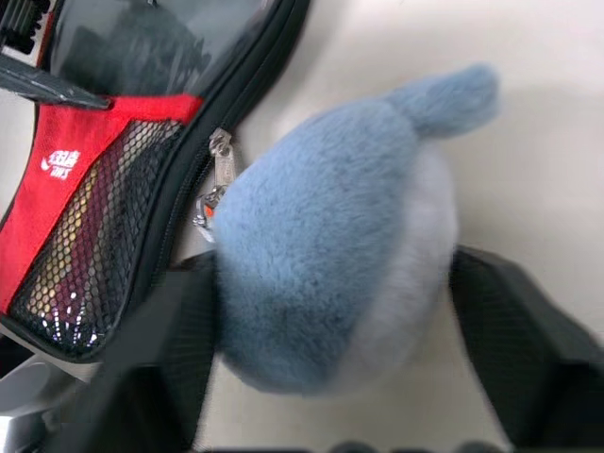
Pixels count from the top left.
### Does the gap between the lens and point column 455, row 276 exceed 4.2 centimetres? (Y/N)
Y.

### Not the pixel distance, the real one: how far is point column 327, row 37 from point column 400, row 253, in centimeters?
9.9 centimetres.

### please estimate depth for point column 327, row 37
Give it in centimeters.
13.8 centimetres.

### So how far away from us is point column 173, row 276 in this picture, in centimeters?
7.8 centimetres.

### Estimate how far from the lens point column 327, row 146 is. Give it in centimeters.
7.9 centimetres.

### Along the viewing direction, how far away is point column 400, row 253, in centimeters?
7.6 centimetres.

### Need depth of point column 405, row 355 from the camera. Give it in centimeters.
8.3 centimetres.

